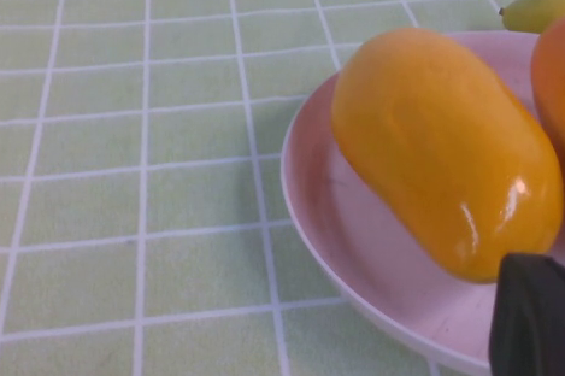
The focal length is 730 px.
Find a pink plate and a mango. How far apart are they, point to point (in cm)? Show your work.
Pink plate: pixel (437, 312), depth: about 25.1 cm
Mango: pixel (429, 125), depth: about 24.4 cm
Offset across the image: about 6.4 cm
Depth offset = 25.1 - 24.4 = 0.7 cm
Total distance = sqrt(offset across the image^2 + depth offset^2) = sqrt(6.4^2 + 0.7^2) = 6.4 cm
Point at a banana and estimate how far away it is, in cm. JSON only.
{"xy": [534, 11], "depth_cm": 35.1}
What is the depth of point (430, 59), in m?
0.263
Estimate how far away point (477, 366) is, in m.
0.218
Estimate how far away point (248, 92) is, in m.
0.351
